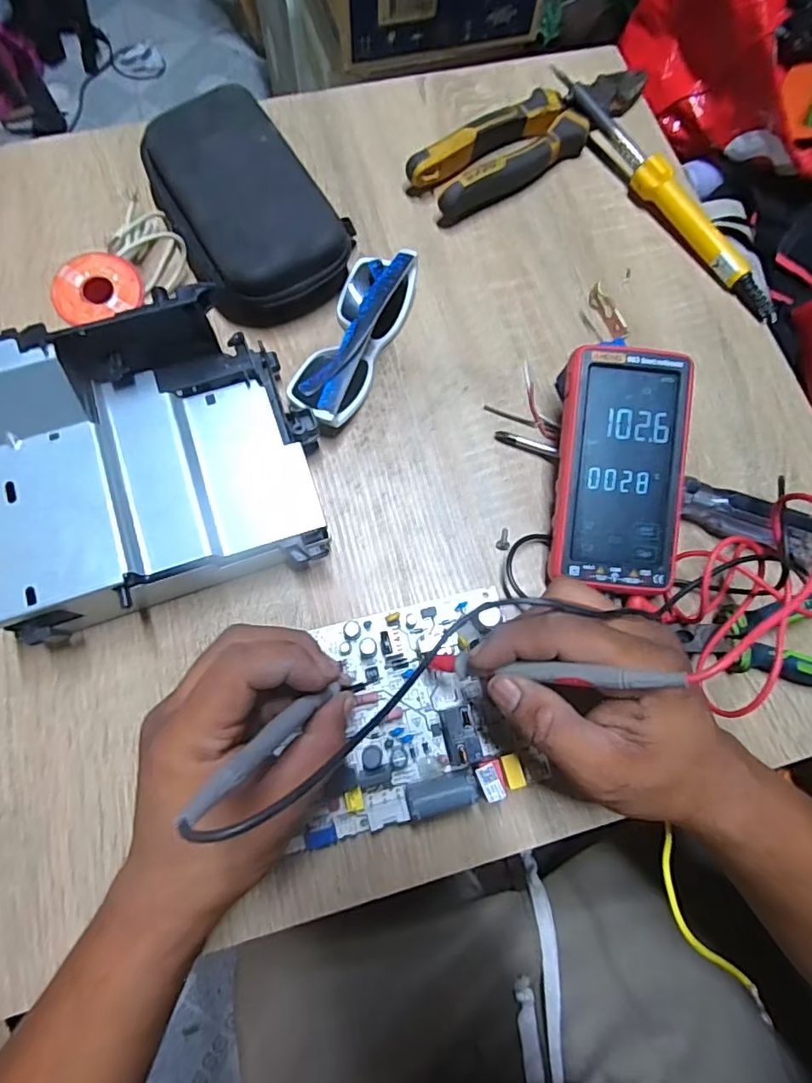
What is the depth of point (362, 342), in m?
0.347
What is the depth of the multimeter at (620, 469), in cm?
33.5
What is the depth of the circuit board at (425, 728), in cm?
30.9
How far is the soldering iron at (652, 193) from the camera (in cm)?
42.5
